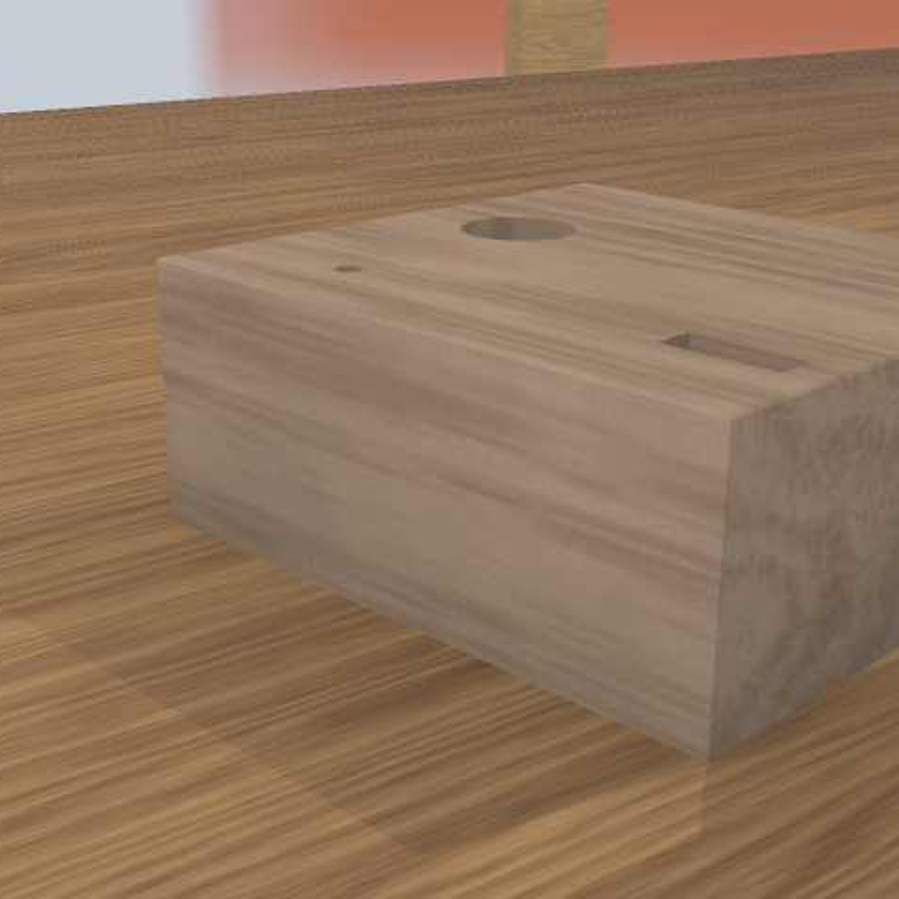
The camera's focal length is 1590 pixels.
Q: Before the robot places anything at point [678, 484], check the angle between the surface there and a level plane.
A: approx. 90°
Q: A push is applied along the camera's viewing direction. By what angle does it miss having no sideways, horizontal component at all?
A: approx. 71°
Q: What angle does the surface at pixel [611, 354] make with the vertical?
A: approx. 90°
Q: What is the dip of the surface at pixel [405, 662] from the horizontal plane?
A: approx. 0°
